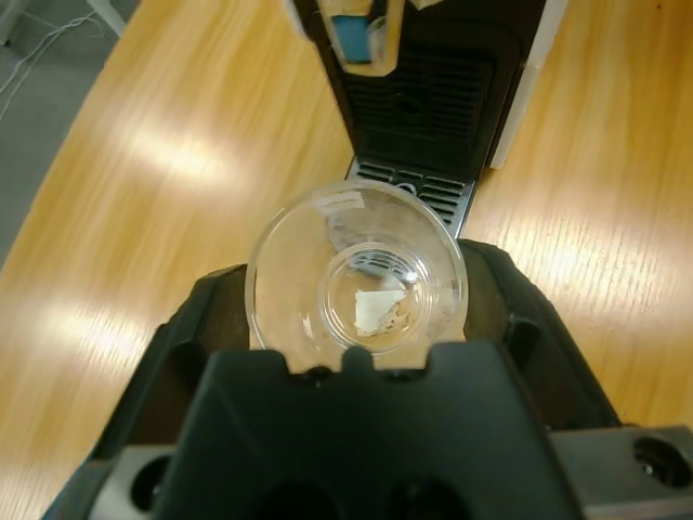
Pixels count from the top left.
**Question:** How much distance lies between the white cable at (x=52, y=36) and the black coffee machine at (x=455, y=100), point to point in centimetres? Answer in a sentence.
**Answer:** The straight-line distance between the white cable at (x=52, y=36) and the black coffee machine at (x=455, y=100) is 261.7 centimetres.

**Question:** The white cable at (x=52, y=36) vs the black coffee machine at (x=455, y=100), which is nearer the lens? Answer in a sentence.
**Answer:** Of the white cable at (x=52, y=36) and the black coffee machine at (x=455, y=100), the shallower in depth is the black coffee machine.

